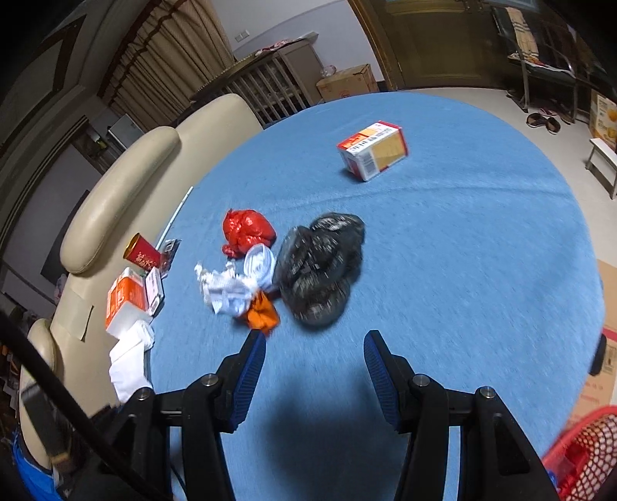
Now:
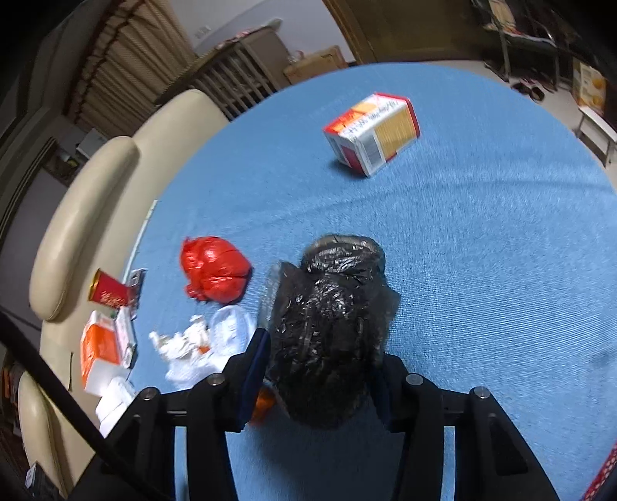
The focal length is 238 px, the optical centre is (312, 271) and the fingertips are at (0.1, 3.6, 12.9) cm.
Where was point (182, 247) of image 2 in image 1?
[226, 216]
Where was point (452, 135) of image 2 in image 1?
[433, 154]
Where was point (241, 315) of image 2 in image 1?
[268, 252]
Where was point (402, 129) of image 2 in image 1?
[393, 149]
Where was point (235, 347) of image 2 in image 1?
[260, 271]
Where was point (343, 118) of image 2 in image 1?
[352, 138]
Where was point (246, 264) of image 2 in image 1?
[272, 231]
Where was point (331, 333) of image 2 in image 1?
[323, 264]
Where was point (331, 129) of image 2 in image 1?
[342, 146]
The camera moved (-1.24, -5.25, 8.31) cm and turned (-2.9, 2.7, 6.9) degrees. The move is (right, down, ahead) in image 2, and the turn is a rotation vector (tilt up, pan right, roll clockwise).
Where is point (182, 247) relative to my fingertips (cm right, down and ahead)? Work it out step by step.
In image 1: (226, 216)
Lens distortion: too large to triangulate
Estimated depth ≈ 21.1 cm
Right of the camera ≈ -12.9 cm
Down from the camera ≈ -2.4 cm
From the fingertips = (right, down, depth) - fingertips = (-12.9, -2.4, 21.1) - (0.1, 3.6, 12.9) = (-13.0, -6.0, 8.2) cm
Is that point where the fingertips would close? no
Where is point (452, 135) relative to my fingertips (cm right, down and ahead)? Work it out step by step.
In image 1: (433, 154)
Lens distortion: too large to triangulate
Estimated depth ≈ 18.2 cm
Right of the camera ≈ 14.4 cm
Down from the camera ≈ -14.0 cm
From the fingertips = (right, down, depth) - fingertips = (14.4, -14.0, 18.2) - (0.1, 3.6, 12.9) = (14.3, -17.6, 5.3) cm
Is that point where the fingertips would close? no
